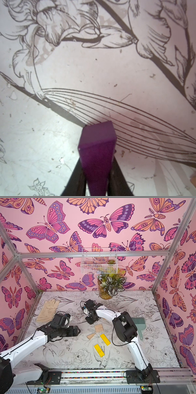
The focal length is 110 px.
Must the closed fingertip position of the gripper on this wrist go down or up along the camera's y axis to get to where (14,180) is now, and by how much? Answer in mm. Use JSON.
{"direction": "down", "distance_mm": 29}

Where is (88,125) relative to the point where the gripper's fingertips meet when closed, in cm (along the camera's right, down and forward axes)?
(-0.7, -2.6, 0.1)

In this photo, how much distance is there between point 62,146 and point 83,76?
63 mm

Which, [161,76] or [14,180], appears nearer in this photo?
[161,76]

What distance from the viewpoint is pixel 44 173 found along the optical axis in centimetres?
10.8

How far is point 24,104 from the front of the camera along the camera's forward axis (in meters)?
0.10

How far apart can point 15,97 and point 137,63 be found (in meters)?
0.11

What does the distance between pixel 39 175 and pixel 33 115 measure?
57 millimetres

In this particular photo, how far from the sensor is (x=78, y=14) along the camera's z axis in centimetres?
8.7

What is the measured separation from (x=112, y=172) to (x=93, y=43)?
8.9cm

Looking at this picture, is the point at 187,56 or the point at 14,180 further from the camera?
the point at 14,180

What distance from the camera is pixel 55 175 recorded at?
108mm

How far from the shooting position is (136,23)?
0.09 meters

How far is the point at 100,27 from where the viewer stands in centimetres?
8.8

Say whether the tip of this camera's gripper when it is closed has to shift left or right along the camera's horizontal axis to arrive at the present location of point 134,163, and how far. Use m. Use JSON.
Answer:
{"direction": "right", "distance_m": 0.034}

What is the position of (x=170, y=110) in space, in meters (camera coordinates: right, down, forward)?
(0.061, 0.010, 0.094)

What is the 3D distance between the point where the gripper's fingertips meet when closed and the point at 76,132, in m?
0.03

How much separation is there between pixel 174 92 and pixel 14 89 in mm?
138

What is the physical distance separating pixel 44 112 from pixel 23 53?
0.05 meters

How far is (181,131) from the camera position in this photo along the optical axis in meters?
0.10

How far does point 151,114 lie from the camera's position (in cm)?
9.5

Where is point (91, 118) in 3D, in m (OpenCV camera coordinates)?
(-0.006, 0.017, 0.098)

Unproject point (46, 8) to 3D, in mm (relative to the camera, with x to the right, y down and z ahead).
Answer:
(-42, -68, 88)

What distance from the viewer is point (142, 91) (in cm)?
9.3
